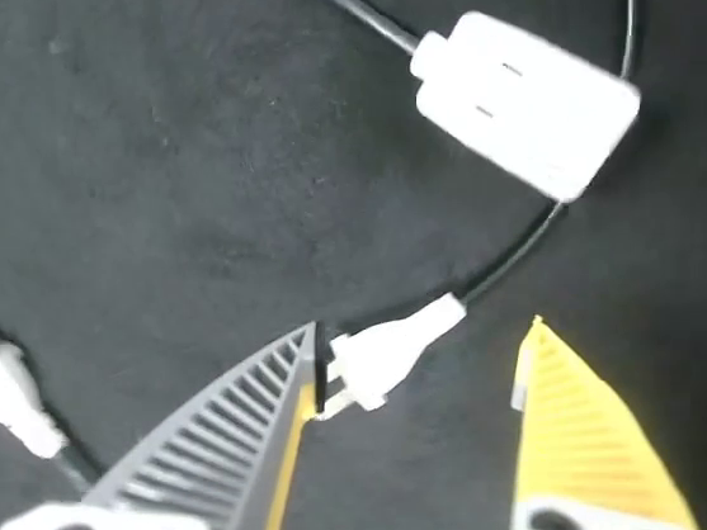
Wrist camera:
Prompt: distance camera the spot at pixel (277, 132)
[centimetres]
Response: 18 cm.

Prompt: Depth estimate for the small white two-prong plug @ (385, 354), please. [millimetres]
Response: 174 mm.

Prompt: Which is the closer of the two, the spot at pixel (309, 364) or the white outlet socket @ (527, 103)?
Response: The spot at pixel (309, 364).

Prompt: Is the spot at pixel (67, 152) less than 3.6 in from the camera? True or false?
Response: False.

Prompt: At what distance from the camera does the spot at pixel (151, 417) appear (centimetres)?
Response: 21 cm.

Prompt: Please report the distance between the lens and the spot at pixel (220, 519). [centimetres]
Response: 8 cm.

